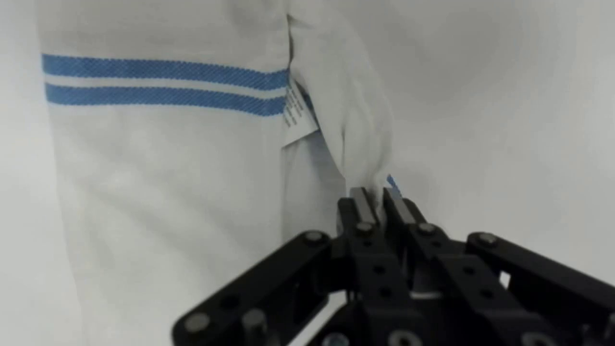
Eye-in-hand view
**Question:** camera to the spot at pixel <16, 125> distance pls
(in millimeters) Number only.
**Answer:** 205

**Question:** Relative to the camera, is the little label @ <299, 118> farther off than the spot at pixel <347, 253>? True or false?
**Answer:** true

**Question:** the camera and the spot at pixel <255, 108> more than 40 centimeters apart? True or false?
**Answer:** false

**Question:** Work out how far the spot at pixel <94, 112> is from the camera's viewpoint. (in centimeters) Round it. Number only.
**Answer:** 21

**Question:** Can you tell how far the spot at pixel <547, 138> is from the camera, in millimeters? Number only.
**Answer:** 235

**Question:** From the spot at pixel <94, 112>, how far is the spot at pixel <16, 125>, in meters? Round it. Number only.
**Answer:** 0.04

